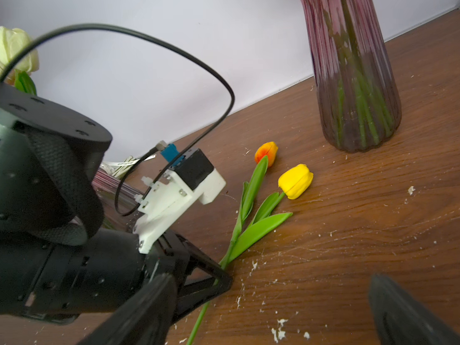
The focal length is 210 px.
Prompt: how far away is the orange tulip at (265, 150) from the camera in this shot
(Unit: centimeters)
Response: About 35.9 cm.

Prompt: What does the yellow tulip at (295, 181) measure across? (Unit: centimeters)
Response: About 4.4 cm.

